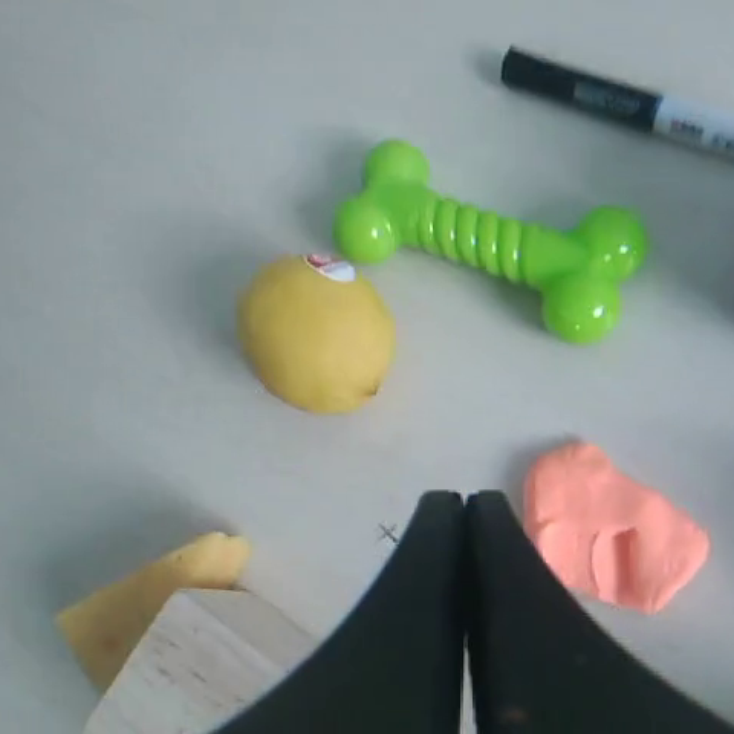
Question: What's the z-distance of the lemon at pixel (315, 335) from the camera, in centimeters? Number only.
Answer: 29.0

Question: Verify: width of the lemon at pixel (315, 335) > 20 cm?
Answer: nope

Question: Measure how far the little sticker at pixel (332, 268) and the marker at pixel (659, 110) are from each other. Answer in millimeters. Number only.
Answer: 154

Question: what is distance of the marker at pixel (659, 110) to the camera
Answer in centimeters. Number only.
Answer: 32.3

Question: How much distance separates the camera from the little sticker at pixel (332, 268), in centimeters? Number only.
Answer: 30.1

